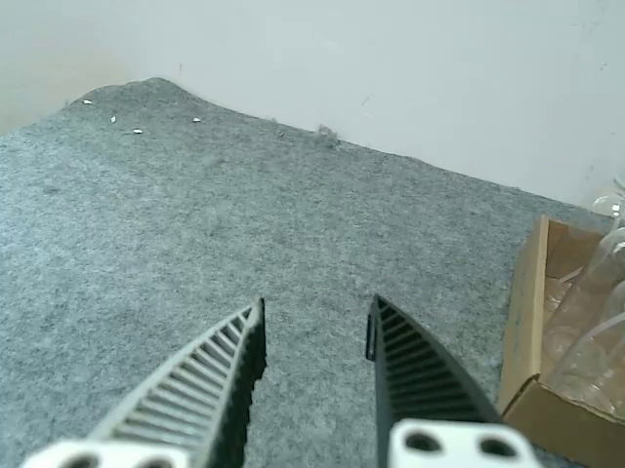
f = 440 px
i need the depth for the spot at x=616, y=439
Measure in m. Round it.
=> 0.22
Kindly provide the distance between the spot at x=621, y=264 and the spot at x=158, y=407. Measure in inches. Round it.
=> 10
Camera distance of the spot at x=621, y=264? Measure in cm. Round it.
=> 24
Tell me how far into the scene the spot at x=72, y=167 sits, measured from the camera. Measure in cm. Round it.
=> 45
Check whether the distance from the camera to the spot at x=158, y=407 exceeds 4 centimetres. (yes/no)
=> Yes.
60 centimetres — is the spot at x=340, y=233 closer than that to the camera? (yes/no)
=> Yes.
